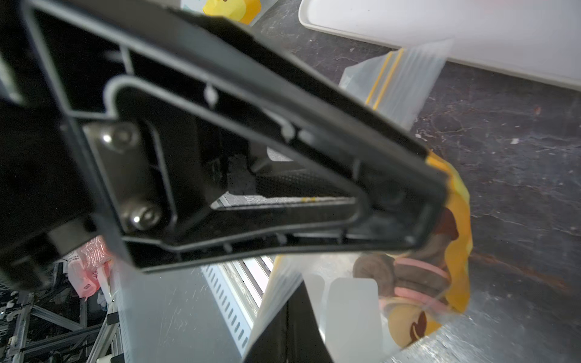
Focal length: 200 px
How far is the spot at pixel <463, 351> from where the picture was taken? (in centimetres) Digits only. 15.6
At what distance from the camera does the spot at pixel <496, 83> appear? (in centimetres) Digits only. 17.0
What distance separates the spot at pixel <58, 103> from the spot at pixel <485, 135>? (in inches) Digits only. 10.0
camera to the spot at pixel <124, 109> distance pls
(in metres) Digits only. 0.053
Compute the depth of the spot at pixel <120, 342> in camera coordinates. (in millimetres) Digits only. 543
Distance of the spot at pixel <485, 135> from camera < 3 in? Nope
